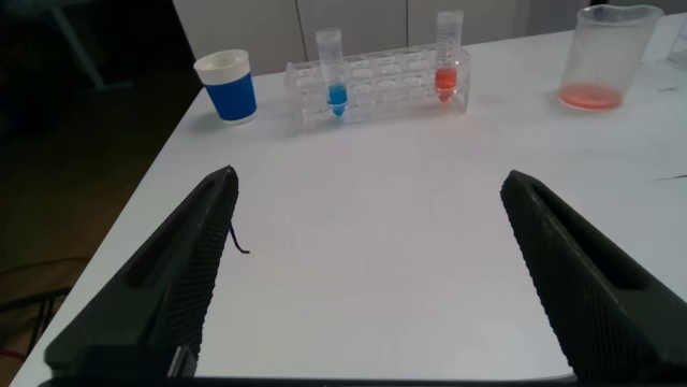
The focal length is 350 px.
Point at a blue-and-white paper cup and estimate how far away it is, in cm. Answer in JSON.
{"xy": [222, 68], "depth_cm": 46.4}
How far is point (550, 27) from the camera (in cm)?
119.9
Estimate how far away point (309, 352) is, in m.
0.252
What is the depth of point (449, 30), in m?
0.412
